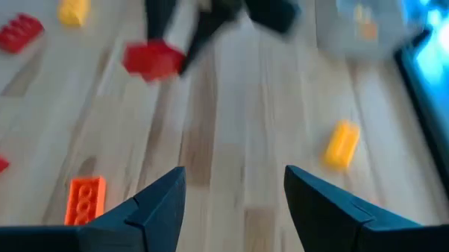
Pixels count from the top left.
(1) tell me up or down in the wrist image to point at the long red block at pixel 149,53
Answer in a sentence.
Solution: For the fingers to point right at the long red block at pixel 149,53, the wrist-cam view says move up.
(2) sideways + vertical offset from gripper axis to the orange-red block at pixel 85,209
Answer in a sentence.
Solution: Lining the jaws up with the orange-red block at pixel 85,209 requires a translation of 15.2 centimetres left and 11.2 centimetres down.
(3) Need the left-right offset of the yellow block at pixel 341,146 wrt the fingertips. Answer in a sentence.
Solution: The TCP must translate sideways to align with the yellow block at pixel 341,146, by 16.0 centimetres right.
(4) How should I move, left or right, to get my gripper in line with the long red block at pixel 149,53? Answer in a sentence.
Solution: To grasp the long red block at pixel 149,53, the jaws have to slide left.
